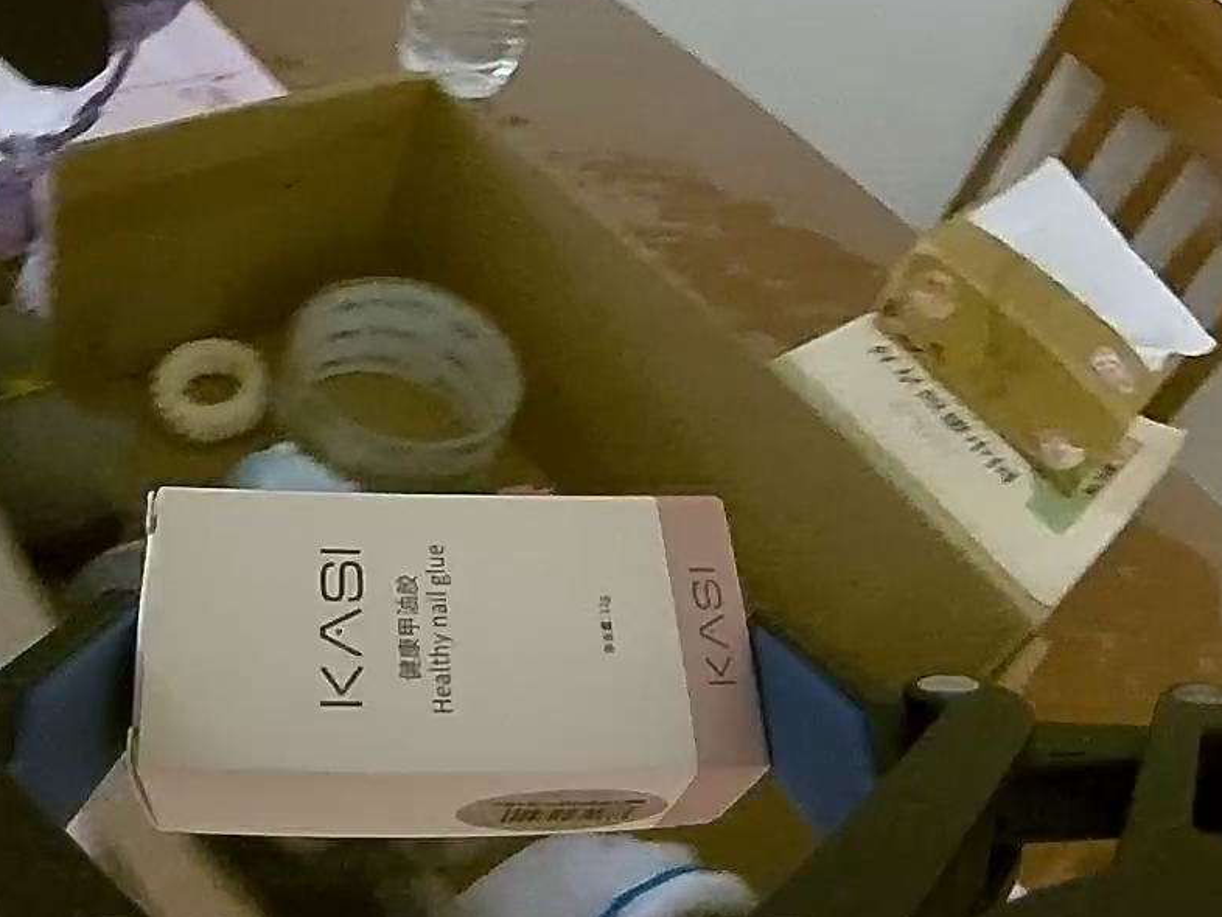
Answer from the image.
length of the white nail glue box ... 6.8 cm.
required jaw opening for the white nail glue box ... 3.9 cm.
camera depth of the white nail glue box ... 12.1 cm.
